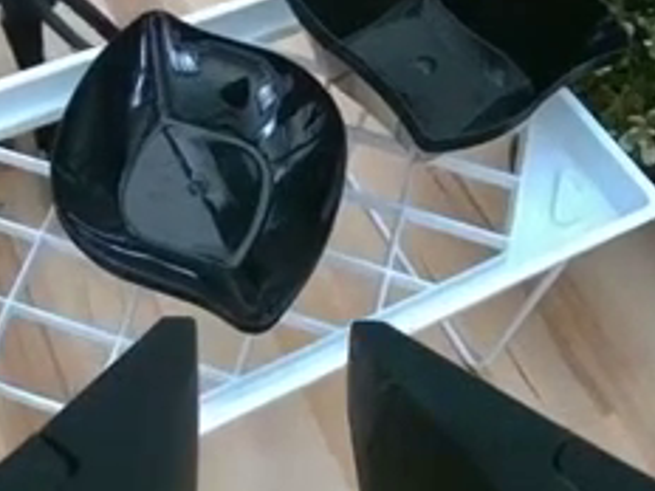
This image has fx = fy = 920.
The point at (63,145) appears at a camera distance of 0.25 m.
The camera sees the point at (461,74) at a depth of 0.30 m.
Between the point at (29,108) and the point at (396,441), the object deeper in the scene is the point at (29,108).
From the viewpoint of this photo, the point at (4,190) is 0.44 m away.
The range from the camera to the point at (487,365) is 0.45 m.
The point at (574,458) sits 0.07 m from the camera.
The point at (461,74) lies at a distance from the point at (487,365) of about 0.19 m.
